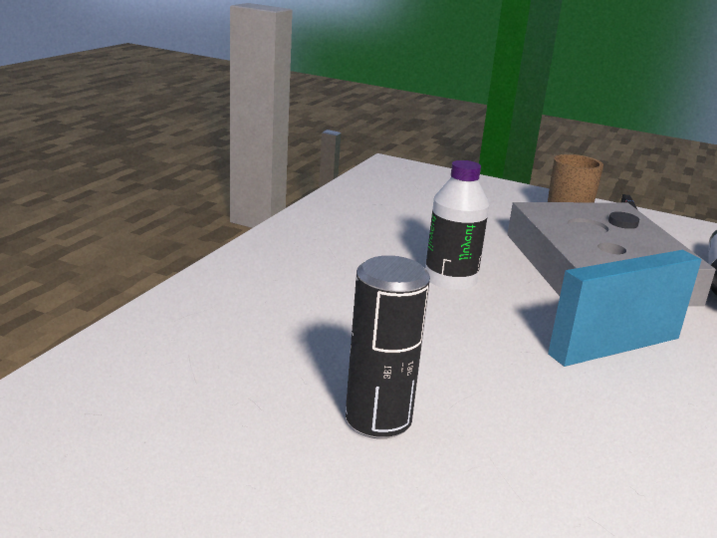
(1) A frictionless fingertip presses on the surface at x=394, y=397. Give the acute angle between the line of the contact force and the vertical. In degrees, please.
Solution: 90
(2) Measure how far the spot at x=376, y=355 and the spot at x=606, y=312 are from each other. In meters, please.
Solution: 0.26
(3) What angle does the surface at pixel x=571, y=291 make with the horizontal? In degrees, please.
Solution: 90
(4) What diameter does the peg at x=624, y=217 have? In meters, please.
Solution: 0.03
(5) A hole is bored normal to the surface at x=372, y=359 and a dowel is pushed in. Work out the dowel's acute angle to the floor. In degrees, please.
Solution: 0
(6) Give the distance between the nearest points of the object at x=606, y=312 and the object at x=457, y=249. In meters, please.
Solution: 0.14
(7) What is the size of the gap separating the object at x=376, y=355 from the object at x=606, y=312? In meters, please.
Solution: 0.17
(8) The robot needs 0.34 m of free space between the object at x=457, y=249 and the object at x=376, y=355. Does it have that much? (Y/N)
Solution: N
